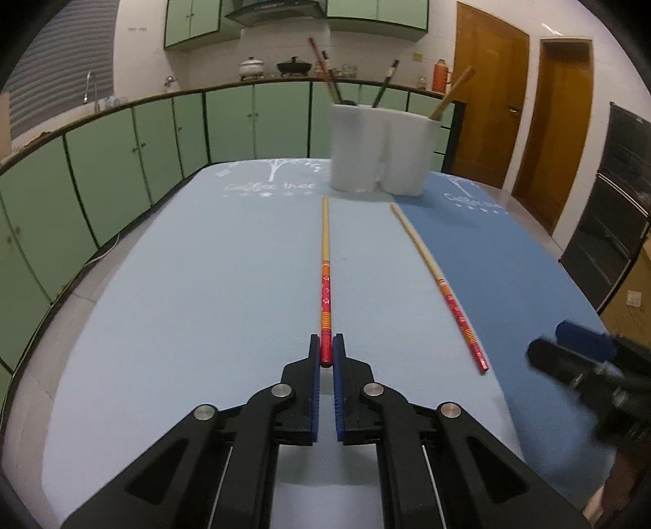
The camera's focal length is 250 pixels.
**Question:** What depth would a depth sensor at the camera report for the spot at pixel <508, 287>?
A) 21cm B) 14cm
**Answer:** A

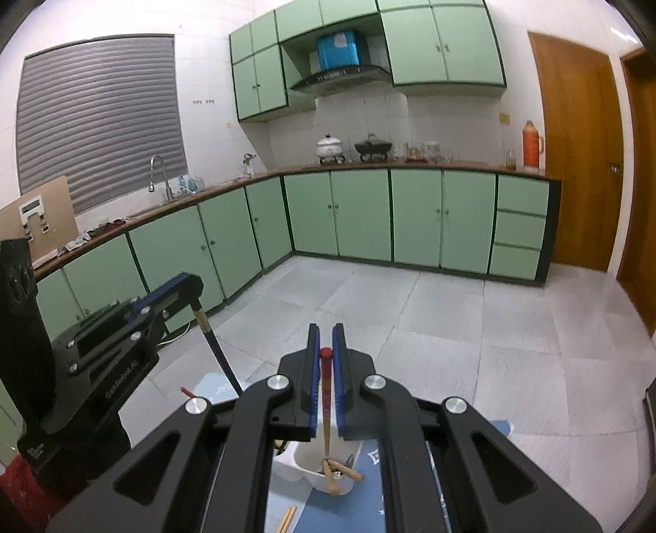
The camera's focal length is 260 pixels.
**Question:** What depth would a depth sensor at the camera report for the spot at pixel <502, 195>?
A) 71cm B) 245cm C) 455cm D) 132cm
**Answer:** D

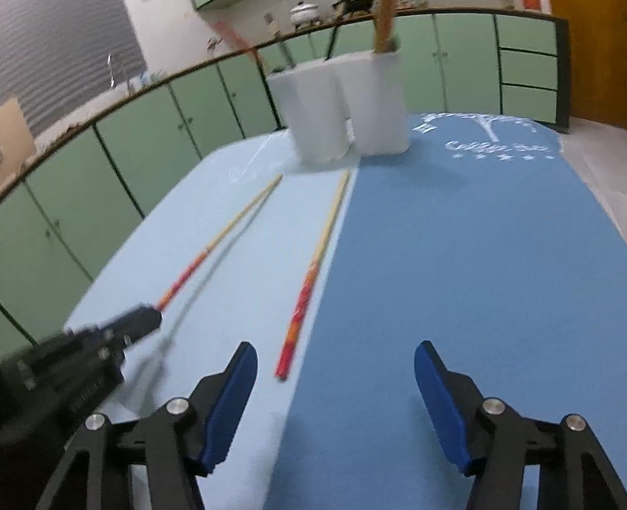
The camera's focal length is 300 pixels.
**Question:** What depth would a depth sensor at the camera report for the spot at pixel <450, 74>?
A) 19cm B) 146cm C) 38cm D) 75cm
**Answer:** B

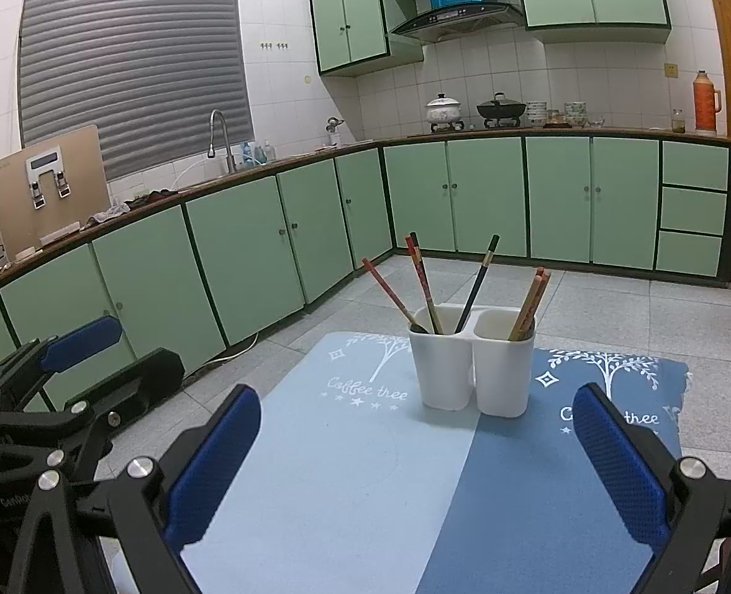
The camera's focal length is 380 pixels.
**Question:** What depth would a depth sensor at the camera report for the spot at pixel <626, 439>?
A) 4cm B) 7cm
**Answer:** B

